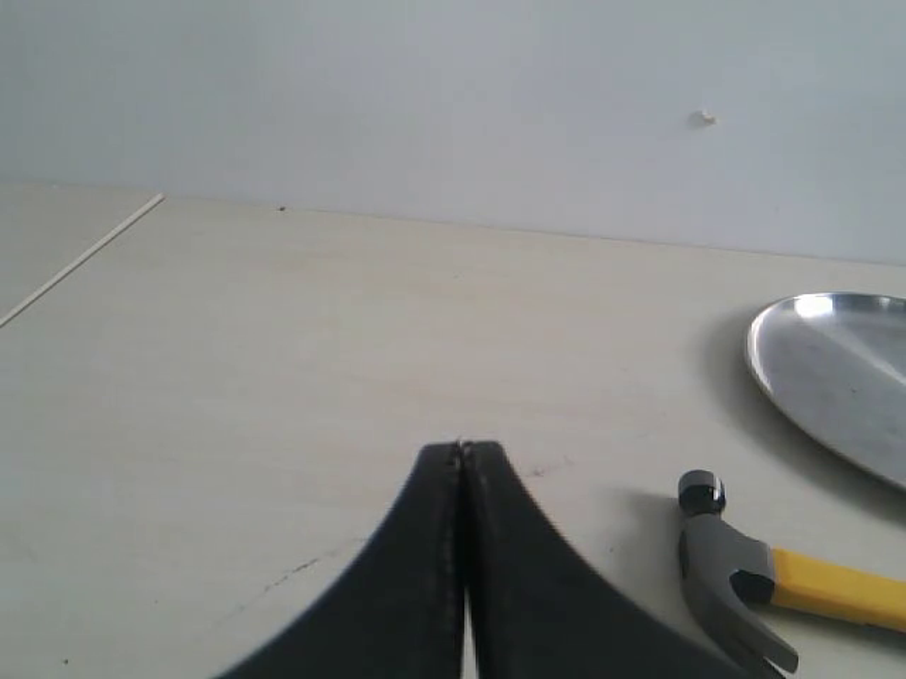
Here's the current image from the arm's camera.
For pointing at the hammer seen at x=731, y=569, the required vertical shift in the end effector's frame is down.
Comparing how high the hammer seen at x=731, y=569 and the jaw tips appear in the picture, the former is lower.
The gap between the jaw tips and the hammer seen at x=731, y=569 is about 24.3 centimeters.
